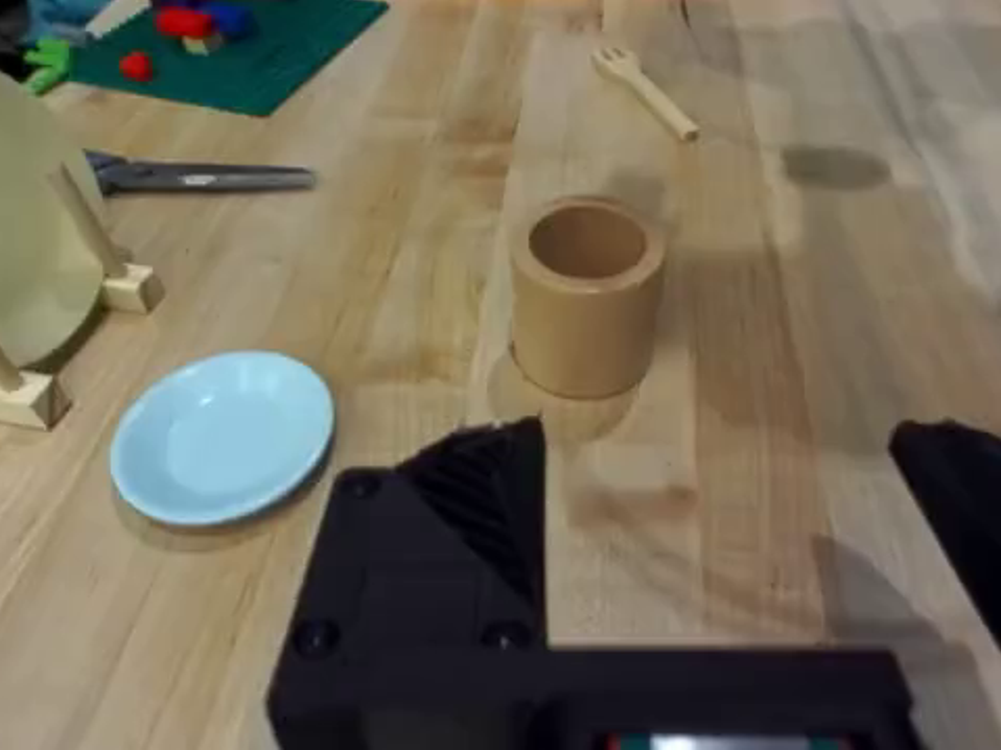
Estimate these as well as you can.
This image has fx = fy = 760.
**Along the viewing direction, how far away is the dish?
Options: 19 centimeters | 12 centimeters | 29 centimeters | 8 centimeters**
29 centimeters

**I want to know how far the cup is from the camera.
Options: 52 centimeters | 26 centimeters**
26 centimeters

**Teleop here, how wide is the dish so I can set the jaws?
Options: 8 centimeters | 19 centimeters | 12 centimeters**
8 centimeters

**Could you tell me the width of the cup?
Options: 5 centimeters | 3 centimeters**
5 centimeters

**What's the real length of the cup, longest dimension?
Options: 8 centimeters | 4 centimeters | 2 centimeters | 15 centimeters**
8 centimeters

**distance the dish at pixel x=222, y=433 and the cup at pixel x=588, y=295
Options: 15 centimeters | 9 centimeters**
15 centimeters

